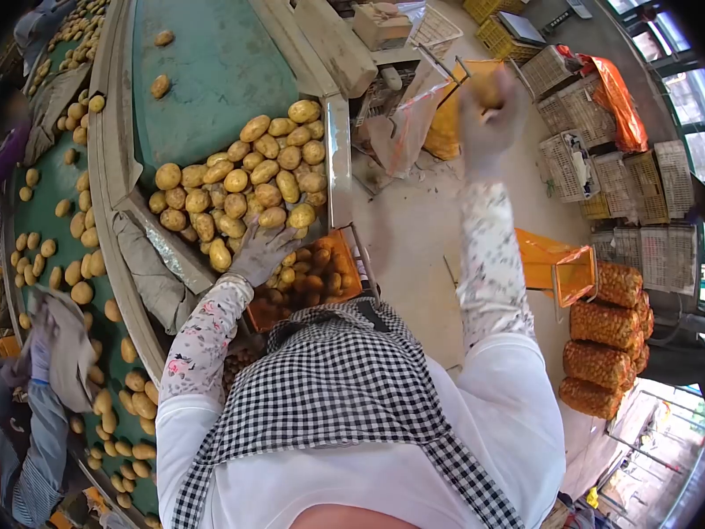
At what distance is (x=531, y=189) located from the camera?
1.558 metres

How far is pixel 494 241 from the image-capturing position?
0.332 meters

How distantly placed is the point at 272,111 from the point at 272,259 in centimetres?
29.8

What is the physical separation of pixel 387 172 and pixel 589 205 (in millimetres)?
1620

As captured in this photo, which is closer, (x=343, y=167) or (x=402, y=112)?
(x=343, y=167)

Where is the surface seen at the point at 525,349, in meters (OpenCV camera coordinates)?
(0.201, 0.095, 0.255)

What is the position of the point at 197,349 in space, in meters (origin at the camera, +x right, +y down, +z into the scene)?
(-0.222, 0.120, 0.329)

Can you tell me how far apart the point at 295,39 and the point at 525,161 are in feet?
5.647

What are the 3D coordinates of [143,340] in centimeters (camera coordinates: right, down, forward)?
(-35.6, 12.5, 34.6)

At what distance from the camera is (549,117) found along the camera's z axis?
4.799ft

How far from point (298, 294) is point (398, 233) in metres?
0.796

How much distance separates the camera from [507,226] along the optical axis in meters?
0.331

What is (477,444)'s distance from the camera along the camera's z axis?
0.556ft

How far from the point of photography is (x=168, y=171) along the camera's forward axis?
0.391m

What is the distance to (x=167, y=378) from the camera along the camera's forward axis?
27.1cm

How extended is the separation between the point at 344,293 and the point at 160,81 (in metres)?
0.762

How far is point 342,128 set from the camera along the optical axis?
0.445 metres

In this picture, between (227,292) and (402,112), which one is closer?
(227,292)

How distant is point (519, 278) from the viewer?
1.082 feet

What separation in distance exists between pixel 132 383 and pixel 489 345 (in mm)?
599
